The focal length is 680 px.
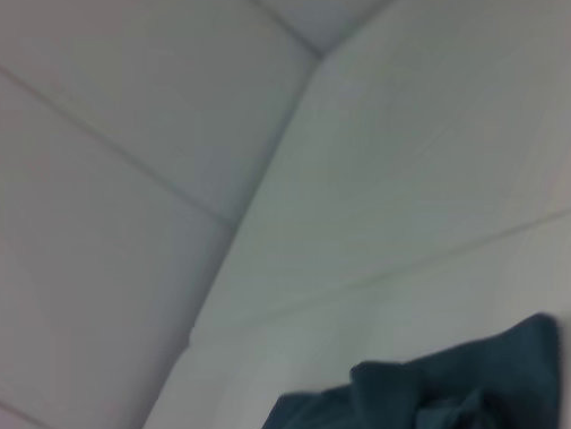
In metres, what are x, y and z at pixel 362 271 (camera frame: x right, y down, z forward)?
(0.072, 0.053, 0.641)

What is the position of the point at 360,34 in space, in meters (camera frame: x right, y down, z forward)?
(0.124, -0.298, 1.156)

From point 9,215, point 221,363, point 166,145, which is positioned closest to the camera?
point 221,363

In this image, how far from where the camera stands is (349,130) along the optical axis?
90.6cm

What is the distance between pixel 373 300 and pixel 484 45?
309 mm

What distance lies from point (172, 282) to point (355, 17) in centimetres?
53.4

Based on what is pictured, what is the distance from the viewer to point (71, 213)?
3.185ft

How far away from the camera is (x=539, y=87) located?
57.9cm

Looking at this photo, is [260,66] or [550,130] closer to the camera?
[550,130]

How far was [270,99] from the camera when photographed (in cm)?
118.4

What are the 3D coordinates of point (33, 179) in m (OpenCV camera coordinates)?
(-0.349, -0.048, 0.951)

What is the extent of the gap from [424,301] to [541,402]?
160mm

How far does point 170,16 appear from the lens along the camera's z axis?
109.8cm

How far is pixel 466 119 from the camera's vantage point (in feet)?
2.146

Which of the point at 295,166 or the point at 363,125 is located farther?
the point at 295,166

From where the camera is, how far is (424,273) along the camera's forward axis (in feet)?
1.799

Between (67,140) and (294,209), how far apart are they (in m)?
0.349

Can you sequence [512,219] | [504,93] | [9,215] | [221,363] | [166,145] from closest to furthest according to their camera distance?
[512,219] → [504,93] → [221,363] → [9,215] → [166,145]

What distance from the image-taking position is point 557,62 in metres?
0.580

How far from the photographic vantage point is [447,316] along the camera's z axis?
0.489 meters

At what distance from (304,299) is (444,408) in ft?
1.142

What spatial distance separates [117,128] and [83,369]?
1.163 feet
